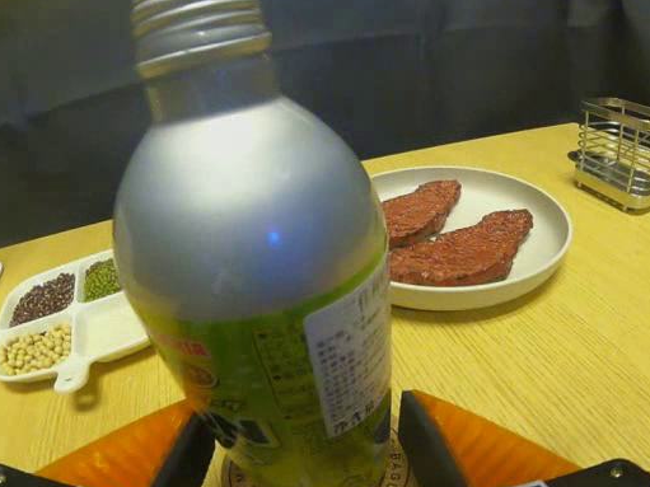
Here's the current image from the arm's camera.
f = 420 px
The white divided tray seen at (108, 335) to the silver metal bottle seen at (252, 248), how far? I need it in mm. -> about 218 mm
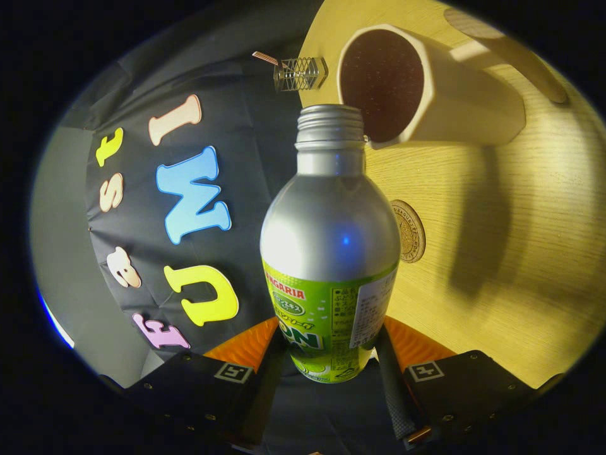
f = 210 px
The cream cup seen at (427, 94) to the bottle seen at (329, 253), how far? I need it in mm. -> about 88 mm
